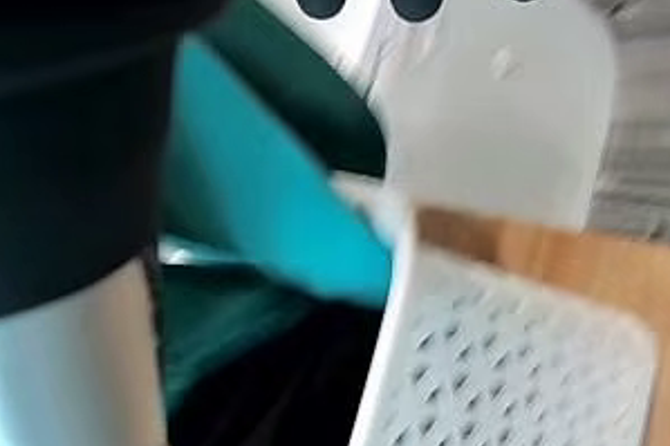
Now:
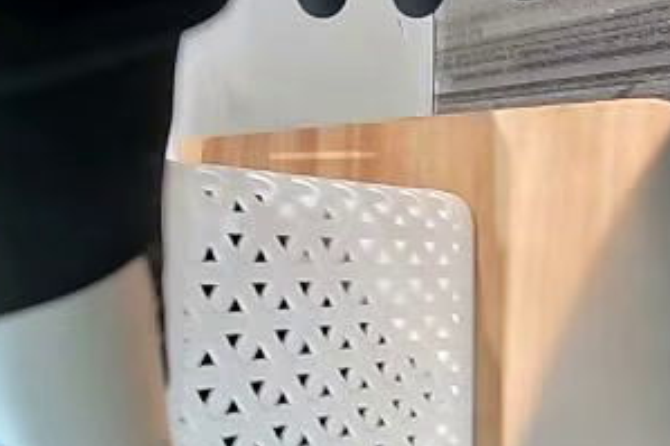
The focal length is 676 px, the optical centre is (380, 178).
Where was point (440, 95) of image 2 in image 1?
[601, 193]
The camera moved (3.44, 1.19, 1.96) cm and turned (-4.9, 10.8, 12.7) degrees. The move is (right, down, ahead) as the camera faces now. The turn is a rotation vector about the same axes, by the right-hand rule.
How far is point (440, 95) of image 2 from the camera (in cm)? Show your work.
Same point in image 1: (601, 193)
Lens distortion: small
Corrected for the turn = (601, 193) rotated by (4.9, -10.8, -12.7) degrees = (460, 103)
Parallax in x = 460 - 440 = 20 px
Pixels from centre = 460 - 380 = 80 px
Depth = (focal length · move right - pixels from centre · move ahead) / parallax = (676 · 3.44 - 80 · 1.96) / 20 = (2325.44 - 156.8) / 20 = 2168.64 / 20 = 108.4 cm
